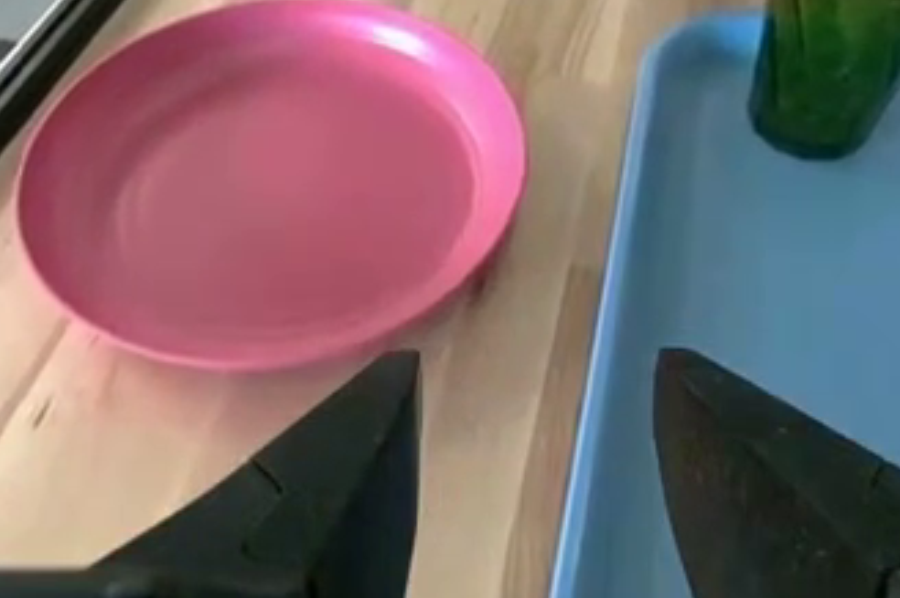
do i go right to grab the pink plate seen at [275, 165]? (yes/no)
no
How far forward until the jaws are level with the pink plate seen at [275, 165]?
364 millimeters
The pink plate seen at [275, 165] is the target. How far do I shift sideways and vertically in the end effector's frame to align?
left 114 millimeters, down 71 millimeters
